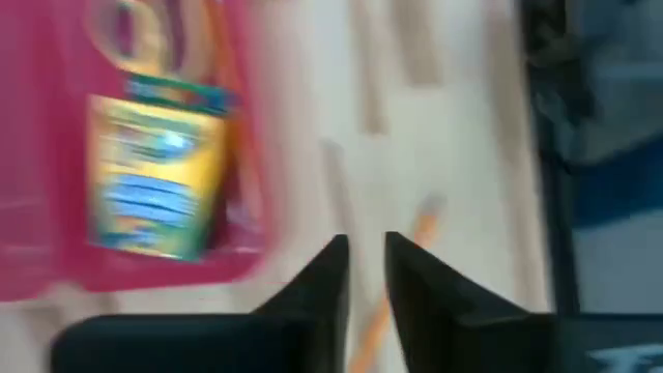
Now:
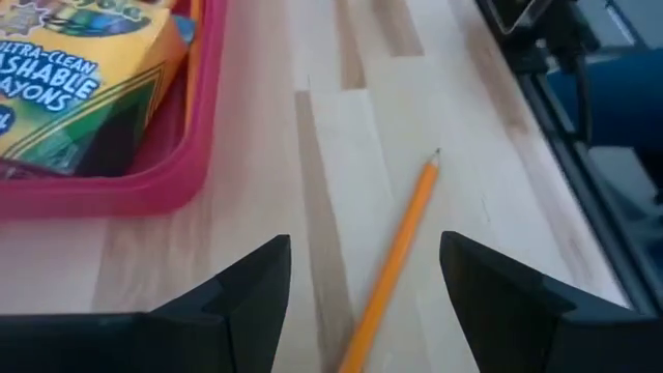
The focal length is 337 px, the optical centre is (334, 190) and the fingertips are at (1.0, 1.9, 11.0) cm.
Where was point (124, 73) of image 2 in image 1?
[209, 190]
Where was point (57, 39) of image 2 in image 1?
[159, 169]
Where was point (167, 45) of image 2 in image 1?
[223, 149]
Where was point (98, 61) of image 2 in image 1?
[192, 185]
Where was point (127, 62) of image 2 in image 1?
[209, 179]
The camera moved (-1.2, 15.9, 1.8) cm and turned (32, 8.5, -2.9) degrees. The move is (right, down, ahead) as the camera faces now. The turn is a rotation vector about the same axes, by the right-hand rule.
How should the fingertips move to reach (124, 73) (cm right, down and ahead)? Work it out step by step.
Same point in image 1: (209, 190)
Lens distortion: small
With the camera's turn undone = (209, 190) rotated by (-32, -8.5, 2.9) degrees = (112, 399)
Parallax in y = 399 - 73 = 326 px
Pixels from centre = 399 - 190 = 209 px
Depth = (focal length · move down - pixels from centre · move ahead) / parallax = (337 · 15.9 - 209 · 1.8) / 326 = (5358.3 - 376.2) / 326 = 4982.1 / 326 = 15.3 cm
Right of the camera ≈ -9.7 cm
Down from the camera ≈ -5.4 cm
From the fingertips = (right, down, depth) - fingertips = (-9.7, -5.4, 15.3) - (1.0, 1.9, 11.0) = (-10.7, -7.3, 4.3) cm
Is that point where the fingertips would close? no
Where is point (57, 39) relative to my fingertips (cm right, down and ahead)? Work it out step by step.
Same point in image 1: (159, 169)
Lens distortion: small
With the camera's turn undone = (159, 169) rotated by (-32, -8.5, 2.9) degrees = (55, 368)
Parallax in y = 368 - 39 = 329 px
Pixels from centre = 368 - 190 = 178 px
Depth = (focal length · move down - pixels from centre · move ahead) / parallax = (337 · 15.9 - 178 · 1.8) / 329 = (5358.3 - 320.4) / 329 = 5037.9 / 329 = 15.3 cm
Right of the camera ≈ -12.8 cm
Down from the camera ≈ -6.9 cm
From the fingertips = (right, down, depth) - fingertips = (-12.8, -6.9, 15.3) - (1.0, 1.9, 11.0) = (-13.8, -8.8, 4.3) cm
Is that point where the fingertips would close? no
